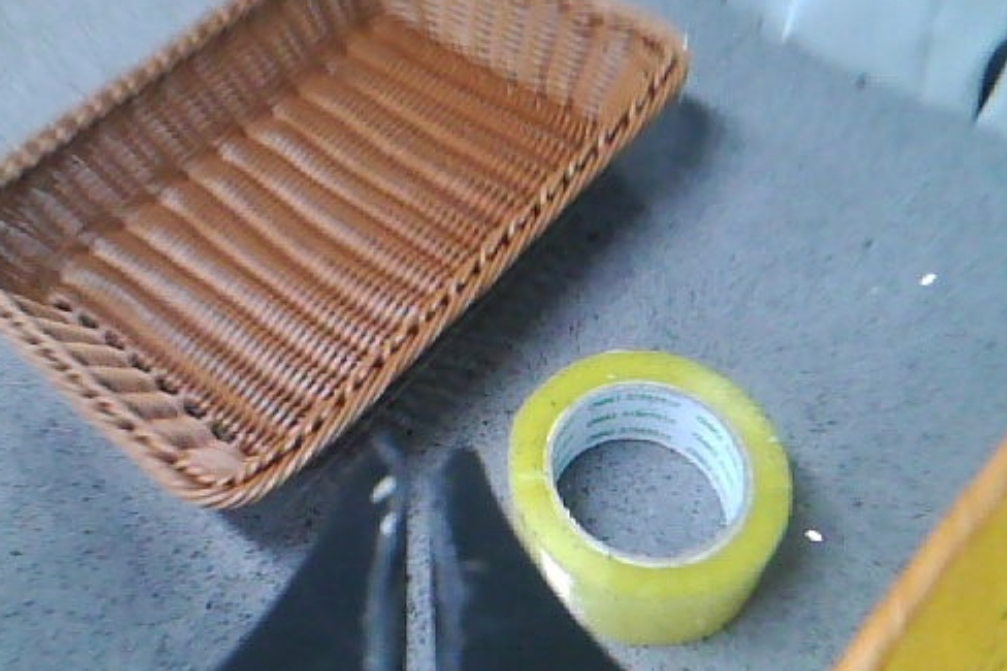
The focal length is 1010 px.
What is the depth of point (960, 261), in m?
0.510
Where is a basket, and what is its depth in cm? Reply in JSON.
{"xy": [244, 234], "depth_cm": 55.3}
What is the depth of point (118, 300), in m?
0.532
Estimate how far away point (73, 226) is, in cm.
55.2
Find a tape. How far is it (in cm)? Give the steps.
Location: (665, 399)
Endpoints: (651, 354), (651, 643)
Apparent size = 643 - 354 = 289 px
True size ≈ 11.6 cm
Depth = focal length * true size / apparent size = 1010 * 11.6 / 289 = 40.5 cm
